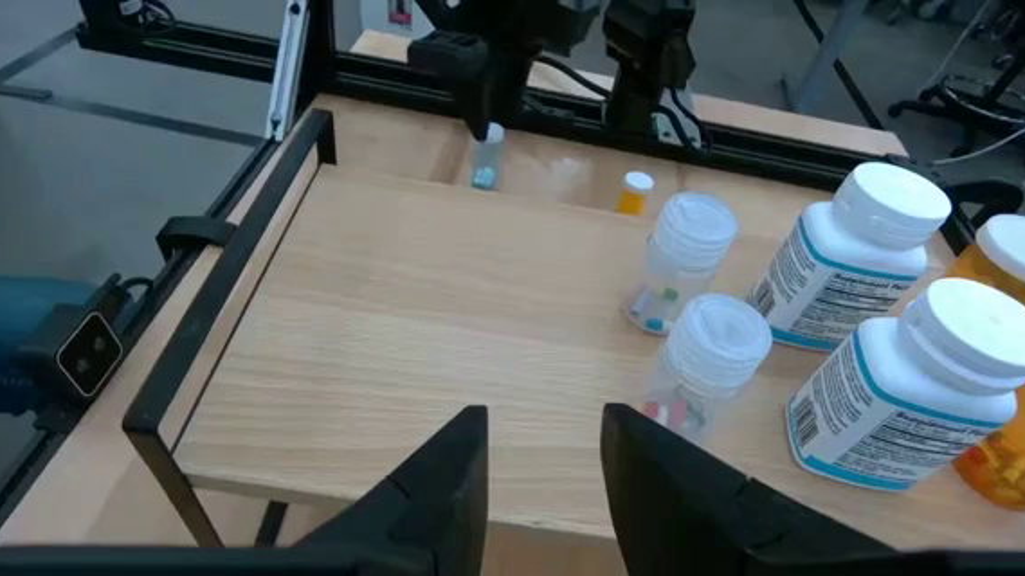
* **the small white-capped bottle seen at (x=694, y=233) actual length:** 6.6 cm
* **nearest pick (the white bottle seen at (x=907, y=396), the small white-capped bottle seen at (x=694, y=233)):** the white bottle
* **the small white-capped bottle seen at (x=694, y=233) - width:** 3.0 cm
